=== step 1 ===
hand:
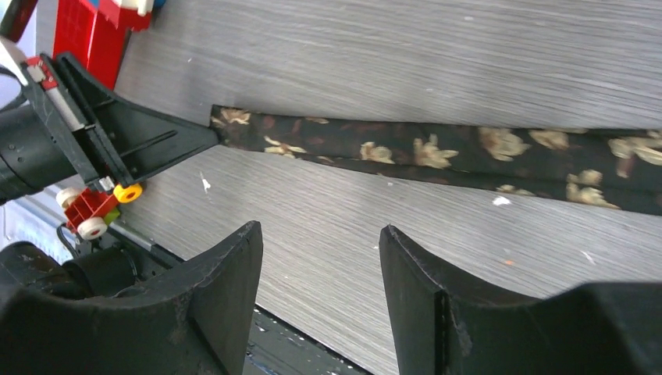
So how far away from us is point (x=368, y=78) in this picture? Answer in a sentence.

It's roughly 10.6 inches from the lens.

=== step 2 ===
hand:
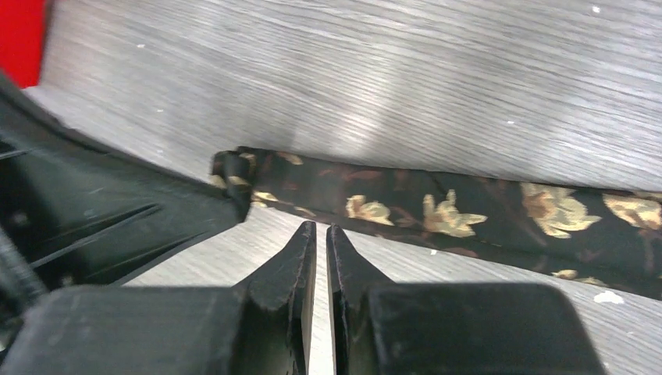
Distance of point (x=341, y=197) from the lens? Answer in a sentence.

Point (x=341, y=197) sits about 7.4 inches away.

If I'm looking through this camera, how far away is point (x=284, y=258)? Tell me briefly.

Around 4.0 inches.

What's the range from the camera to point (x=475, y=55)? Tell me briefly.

Looks like 6.2 inches.

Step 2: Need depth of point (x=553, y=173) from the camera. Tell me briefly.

6.2 inches.

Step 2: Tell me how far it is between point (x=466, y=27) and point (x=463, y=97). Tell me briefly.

Around 1.3 inches.

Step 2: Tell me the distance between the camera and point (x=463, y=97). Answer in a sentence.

I'd say 6.5 inches.

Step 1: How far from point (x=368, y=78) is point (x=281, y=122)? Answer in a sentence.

It comes to 3.1 inches.

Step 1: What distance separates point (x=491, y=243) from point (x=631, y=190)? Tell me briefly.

Around 3.4 inches, point to point.

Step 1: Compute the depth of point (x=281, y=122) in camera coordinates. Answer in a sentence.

Its depth is about 11.0 inches.

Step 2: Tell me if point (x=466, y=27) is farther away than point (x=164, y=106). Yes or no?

No

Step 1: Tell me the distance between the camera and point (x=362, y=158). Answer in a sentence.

Point (x=362, y=158) sits about 10.6 inches away.

